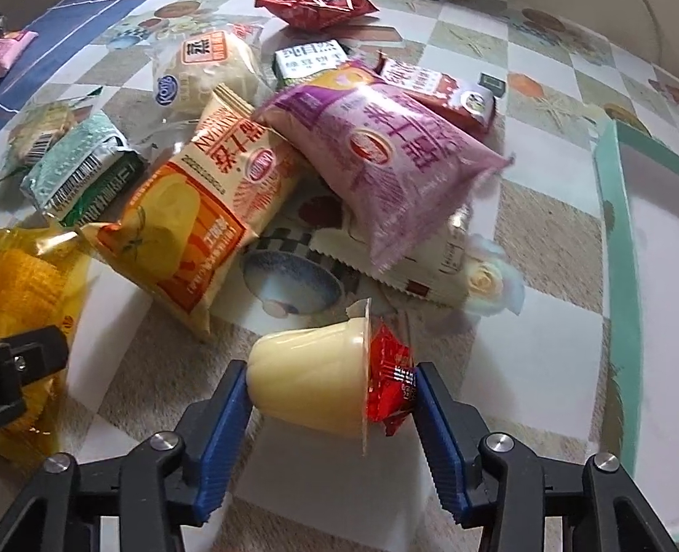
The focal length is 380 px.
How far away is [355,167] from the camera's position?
4.84 inches

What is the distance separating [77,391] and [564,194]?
263 mm

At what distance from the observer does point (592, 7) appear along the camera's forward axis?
287 mm

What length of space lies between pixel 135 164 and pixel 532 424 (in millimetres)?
219

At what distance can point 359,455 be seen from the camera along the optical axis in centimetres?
12.5

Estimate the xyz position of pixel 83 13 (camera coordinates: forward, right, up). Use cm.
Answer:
(31.2, -32.5, 33.6)

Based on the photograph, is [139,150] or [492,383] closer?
[492,383]

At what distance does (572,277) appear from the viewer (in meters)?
0.16

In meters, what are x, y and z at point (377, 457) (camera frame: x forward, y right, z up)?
(0.124, 0.014, -0.065)

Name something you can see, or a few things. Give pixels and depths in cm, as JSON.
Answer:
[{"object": "teal-rimmed white tray", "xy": [609, 205], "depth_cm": 16.9}, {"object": "pale yellow jelly cup", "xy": [308, 377], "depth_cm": 9.9}]

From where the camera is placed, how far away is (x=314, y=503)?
116 millimetres

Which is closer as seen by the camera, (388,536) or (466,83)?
(388,536)

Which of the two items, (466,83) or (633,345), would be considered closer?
(633,345)

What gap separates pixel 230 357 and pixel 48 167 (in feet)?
0.47

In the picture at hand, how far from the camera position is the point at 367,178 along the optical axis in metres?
0.12

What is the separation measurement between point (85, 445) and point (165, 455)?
8.8 centimetres

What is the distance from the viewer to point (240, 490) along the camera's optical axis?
4.58 inches

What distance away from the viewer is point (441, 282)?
0.14 metres
